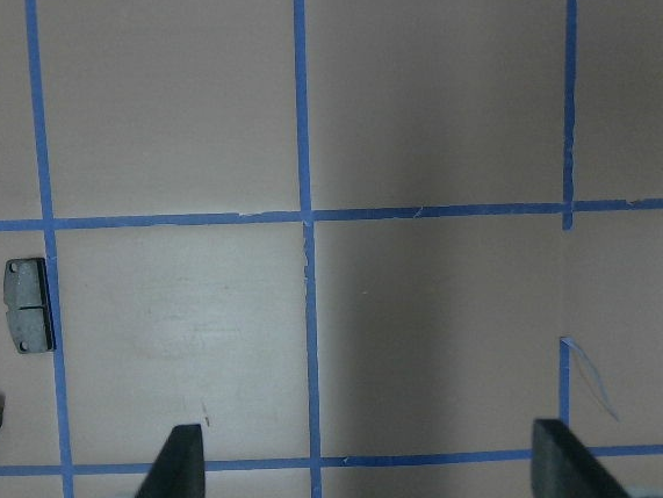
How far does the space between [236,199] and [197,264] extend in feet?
0.23

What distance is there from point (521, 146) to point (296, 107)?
209 mm

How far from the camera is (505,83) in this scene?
48.8 cm

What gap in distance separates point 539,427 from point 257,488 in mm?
443

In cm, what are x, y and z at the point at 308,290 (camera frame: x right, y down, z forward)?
(-2.2, 3.9, 50.5)

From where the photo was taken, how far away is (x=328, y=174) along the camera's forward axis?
19.42 inches

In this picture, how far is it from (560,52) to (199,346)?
0.43m

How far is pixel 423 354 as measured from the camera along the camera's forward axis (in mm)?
515

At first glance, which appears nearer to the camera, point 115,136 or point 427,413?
point 115,136

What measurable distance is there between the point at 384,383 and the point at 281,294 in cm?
13.1

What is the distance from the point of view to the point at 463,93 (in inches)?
19.21

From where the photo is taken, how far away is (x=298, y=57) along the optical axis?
0.48 m

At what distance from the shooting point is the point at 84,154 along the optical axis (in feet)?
1.59

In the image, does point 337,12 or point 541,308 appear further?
point 541,308

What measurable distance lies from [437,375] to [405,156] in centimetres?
21.0

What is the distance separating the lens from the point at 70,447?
517mm

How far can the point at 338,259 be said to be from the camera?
1.648 feet

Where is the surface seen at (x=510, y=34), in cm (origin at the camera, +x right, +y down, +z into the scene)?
(16.0, -19.3, 48.3)

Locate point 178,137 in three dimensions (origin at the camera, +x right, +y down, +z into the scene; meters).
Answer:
(-0.139, -0.101, 0.486)

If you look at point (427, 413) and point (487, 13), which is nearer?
point (487, 13)

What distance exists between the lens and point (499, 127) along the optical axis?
0.49 metres
